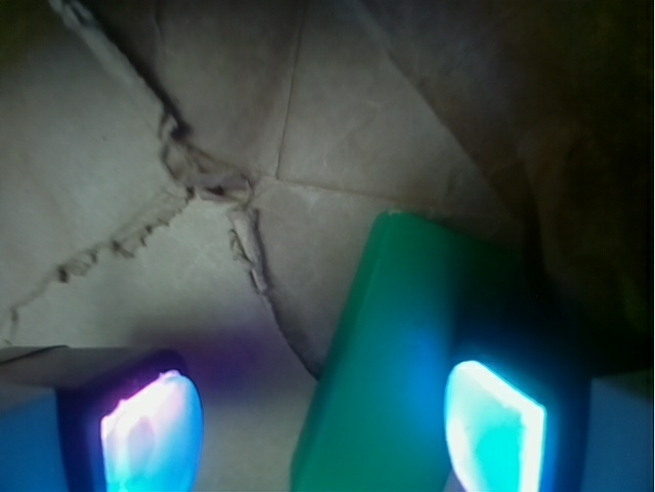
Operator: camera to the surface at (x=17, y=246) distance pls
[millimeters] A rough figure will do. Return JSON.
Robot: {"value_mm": 84}
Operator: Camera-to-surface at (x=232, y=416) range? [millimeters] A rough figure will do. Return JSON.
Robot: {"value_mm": 88}
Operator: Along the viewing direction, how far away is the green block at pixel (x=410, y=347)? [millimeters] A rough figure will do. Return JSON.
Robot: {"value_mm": 73}
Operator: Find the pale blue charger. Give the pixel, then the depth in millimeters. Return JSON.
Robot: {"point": null, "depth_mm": null}
